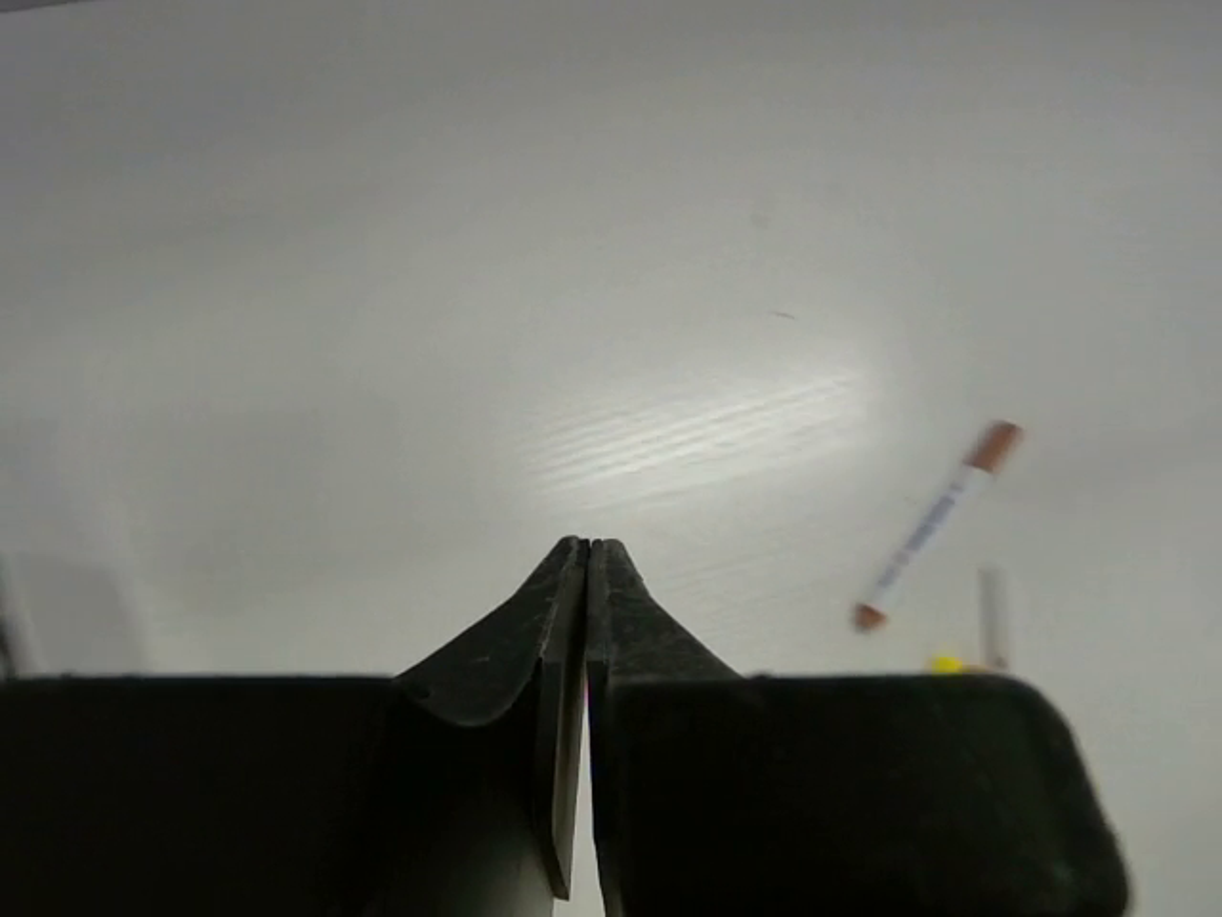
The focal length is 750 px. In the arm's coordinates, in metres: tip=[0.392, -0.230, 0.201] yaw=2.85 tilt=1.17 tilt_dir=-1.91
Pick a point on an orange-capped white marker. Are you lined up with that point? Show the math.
Orange-capped white marker: at (999, 440)
Spot straight below the gripper: (567, 621)
Error right in the picture ~ 0.209 m
Error up in the picture ~ 0.085 m
Picture right, in the arm's axes = (cos(yaw), sin(yaw)) = (cos(2.85), sin(2.85)) = (-0.958, 0.287)
Picture up, in the arm's axes = (-sin(yaw), cos(yaw)) = (-0.287, -0.958)
Move = error right * picture right + error up * picture up = 0.209 * (-0.958, 0.287) + 0.085 * (-0.287, -0.958) = (-0.225, -0.021) m
New position = tip + move = (0.392, -0.230) + (-0.225, -0.021) = (0.167, -0.251) m
Distance to move = sqrt((-0.225)**2 + (-0.021)**2) = 0.226 m
Lined up (within 0.02 m)? 0.226 >= 0.02, so no
